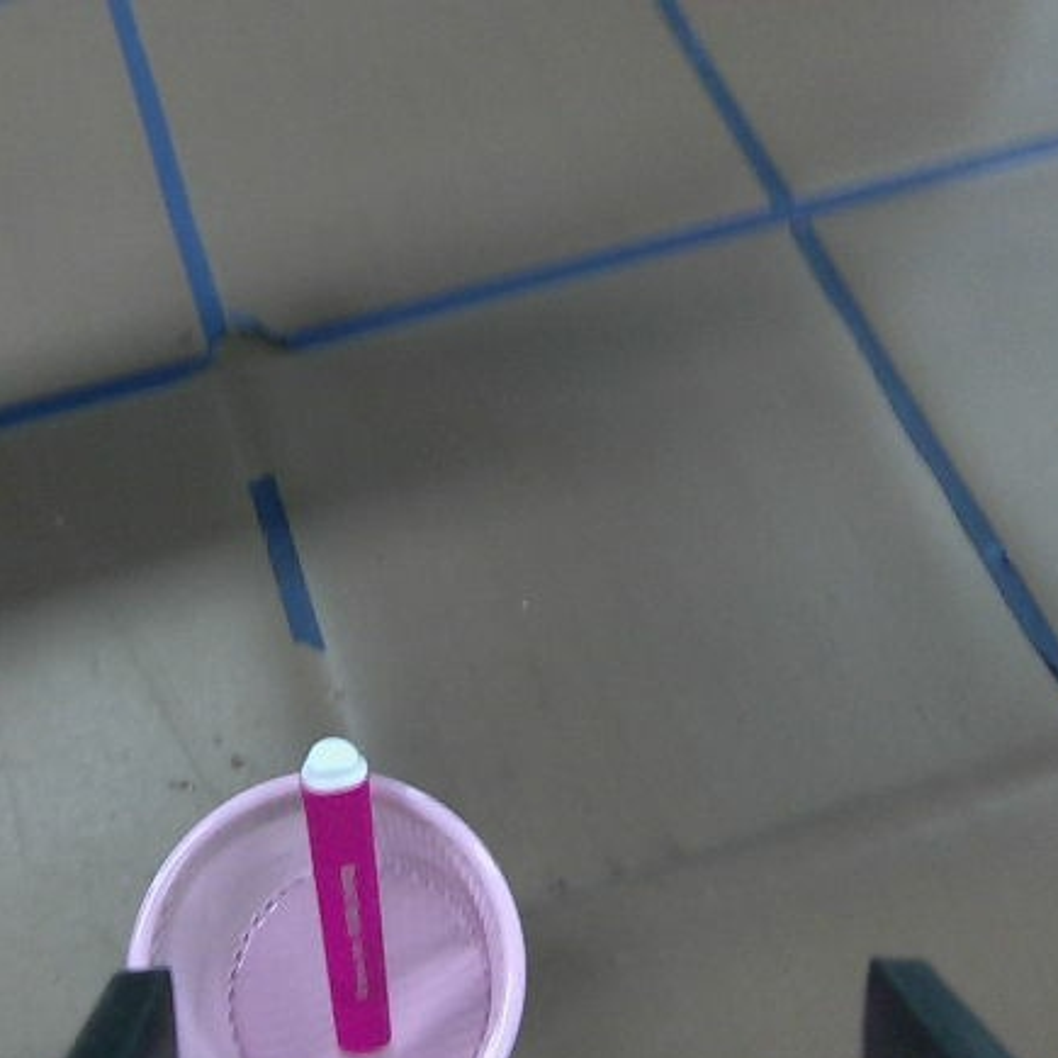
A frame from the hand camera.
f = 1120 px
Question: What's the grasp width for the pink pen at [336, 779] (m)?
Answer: roughly 0.014 m

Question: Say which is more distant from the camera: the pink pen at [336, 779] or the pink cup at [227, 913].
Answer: The pink cup is further.

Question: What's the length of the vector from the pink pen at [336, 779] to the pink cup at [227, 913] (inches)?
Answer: Roughly 3.3 in in a straight line.

